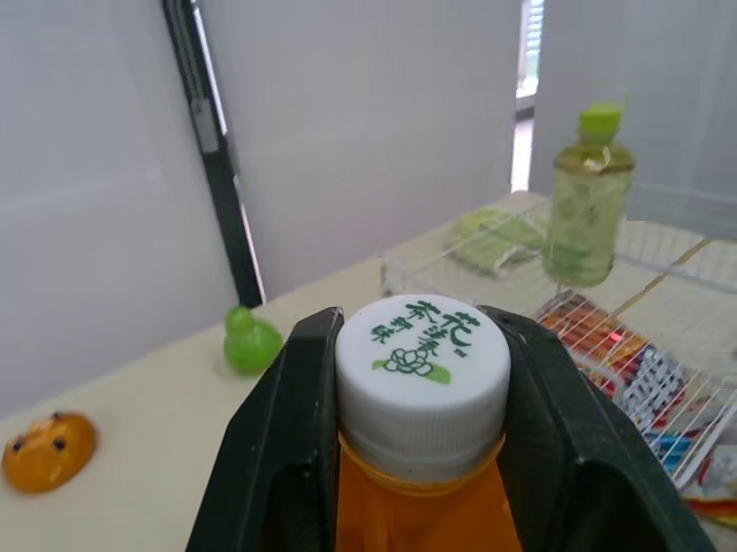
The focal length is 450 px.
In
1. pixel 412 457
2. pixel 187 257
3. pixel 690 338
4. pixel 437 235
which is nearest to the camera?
pixel 412 457

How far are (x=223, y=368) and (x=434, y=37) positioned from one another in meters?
0.71

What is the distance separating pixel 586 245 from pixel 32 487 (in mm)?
566

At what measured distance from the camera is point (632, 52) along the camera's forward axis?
2.900ft

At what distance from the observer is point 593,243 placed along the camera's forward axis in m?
0.38

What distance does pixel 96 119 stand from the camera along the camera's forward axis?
0.60m

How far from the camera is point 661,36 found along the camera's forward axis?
2.783ft

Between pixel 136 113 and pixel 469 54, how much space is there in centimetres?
64.6

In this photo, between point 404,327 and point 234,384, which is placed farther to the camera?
point 234,384

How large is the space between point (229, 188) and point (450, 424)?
744mm

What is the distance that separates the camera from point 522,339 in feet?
0.26

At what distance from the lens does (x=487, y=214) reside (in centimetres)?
83.0

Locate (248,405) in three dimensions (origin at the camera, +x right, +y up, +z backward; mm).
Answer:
(-18, -19, -68)

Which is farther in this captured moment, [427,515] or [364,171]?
[364,171]

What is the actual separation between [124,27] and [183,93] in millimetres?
104

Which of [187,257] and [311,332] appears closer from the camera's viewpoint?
[311,332]

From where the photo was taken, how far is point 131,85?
0.61 m

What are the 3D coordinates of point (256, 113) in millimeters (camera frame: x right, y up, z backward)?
(-184, 260, -724)

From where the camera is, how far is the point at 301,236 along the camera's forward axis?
859 mm

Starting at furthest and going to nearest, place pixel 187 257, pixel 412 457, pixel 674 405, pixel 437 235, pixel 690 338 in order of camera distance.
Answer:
pixel 437 235 > pixel 187 257 > pixel 690 338 > pixel 674 405 > pixel 412 457

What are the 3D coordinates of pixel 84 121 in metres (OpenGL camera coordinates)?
(-0.377, 0.203, -0.589)

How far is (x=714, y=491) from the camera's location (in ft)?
1.15
